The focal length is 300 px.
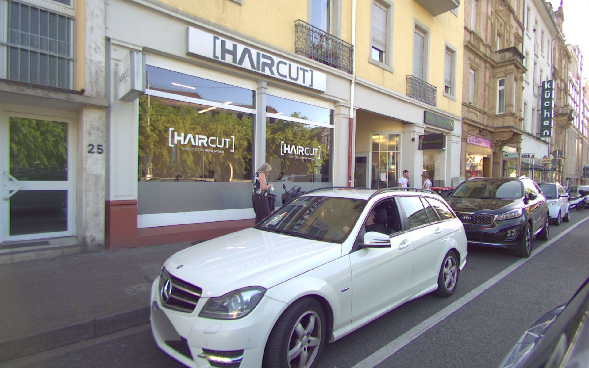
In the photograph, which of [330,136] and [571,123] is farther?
[571,123]

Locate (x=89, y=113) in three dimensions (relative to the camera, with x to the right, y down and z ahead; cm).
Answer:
(-339, -109, 514)

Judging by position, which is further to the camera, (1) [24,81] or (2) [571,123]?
(2) [571,123]

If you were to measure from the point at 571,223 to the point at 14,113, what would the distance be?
16189mm

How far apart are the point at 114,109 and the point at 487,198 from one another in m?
8.31

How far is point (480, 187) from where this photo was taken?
27.6 ft

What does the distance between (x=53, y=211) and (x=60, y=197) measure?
282 millimetres

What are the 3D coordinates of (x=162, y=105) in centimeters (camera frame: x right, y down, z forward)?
(-449, -251, 1068)

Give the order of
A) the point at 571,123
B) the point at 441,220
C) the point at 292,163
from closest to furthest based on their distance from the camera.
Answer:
1. the point at 441,220
2. the point at 292,163
3. the point at 571,123

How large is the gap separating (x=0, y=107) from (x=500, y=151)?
23.6m

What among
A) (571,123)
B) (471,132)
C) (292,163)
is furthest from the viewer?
(571,123)

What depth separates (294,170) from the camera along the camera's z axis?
13.5 meters

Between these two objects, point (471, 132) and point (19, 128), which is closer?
point (19, 128)

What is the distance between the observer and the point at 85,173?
5.15 metres

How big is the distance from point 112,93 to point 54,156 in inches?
61.7

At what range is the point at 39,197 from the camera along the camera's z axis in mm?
5371

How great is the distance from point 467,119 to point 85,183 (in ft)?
54.2

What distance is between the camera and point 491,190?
8.06 meters

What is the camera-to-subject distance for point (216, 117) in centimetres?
1231

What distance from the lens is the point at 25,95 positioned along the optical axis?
4.63m

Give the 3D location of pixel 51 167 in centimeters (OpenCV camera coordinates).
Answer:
(-432, -22, 550)

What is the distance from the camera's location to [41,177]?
5432 millimetres

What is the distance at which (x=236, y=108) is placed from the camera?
714 centimetres
